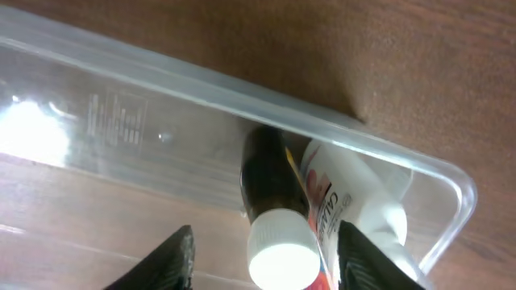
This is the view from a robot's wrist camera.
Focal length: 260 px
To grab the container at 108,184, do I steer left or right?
Left.
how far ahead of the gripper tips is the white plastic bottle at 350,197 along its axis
~0.035 m.
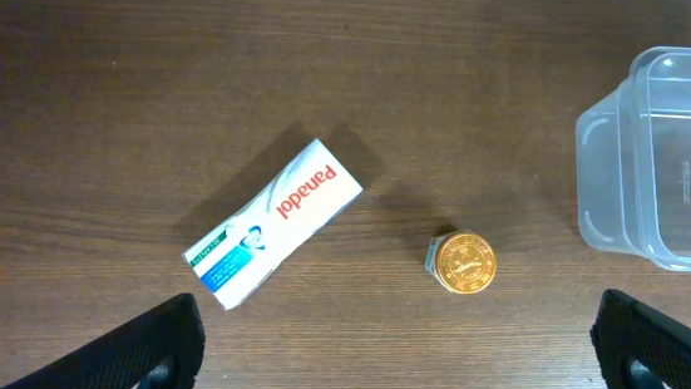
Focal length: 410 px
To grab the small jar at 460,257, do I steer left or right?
Right.
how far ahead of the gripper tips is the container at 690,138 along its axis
~0.248 m.
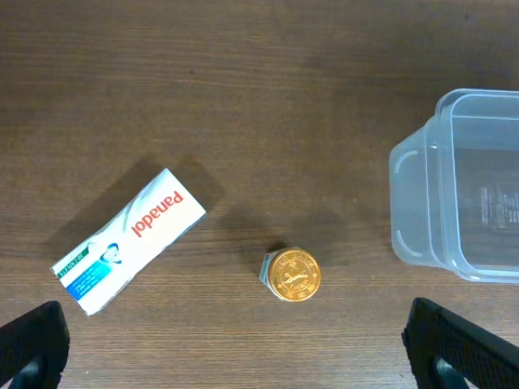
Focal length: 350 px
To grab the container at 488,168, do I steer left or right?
Right.
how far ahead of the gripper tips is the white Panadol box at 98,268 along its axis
~0.147 m.
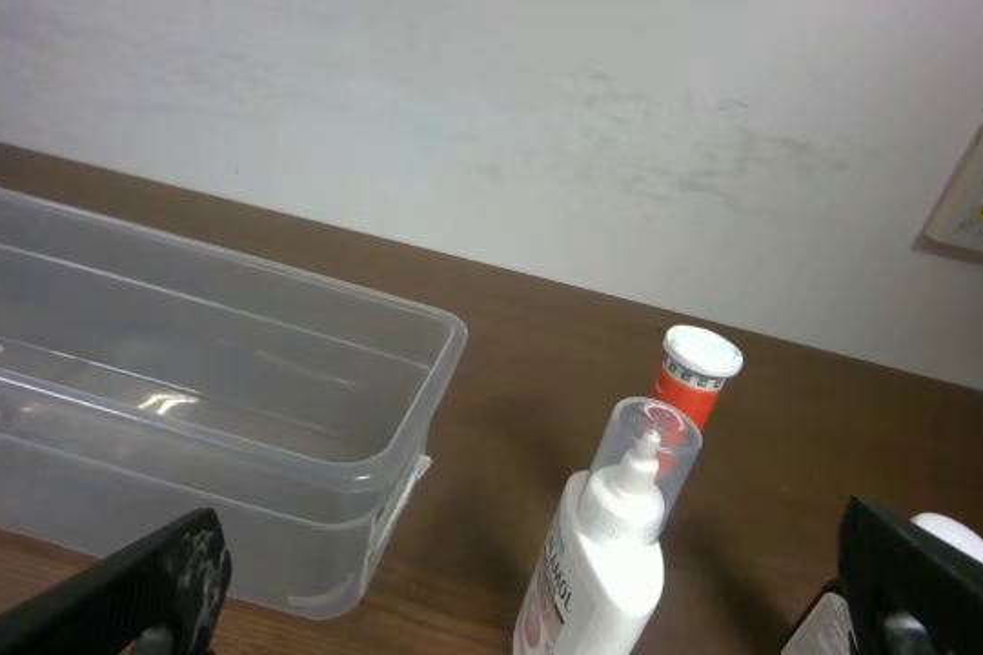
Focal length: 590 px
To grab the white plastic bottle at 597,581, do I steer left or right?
Right.
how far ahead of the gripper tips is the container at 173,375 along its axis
~0.237 m.
